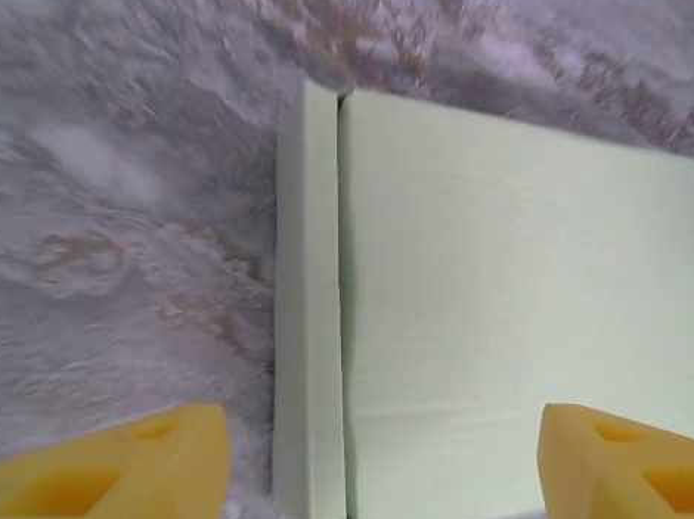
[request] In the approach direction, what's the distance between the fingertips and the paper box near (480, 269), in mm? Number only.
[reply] 59
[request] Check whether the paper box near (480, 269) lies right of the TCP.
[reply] Yes
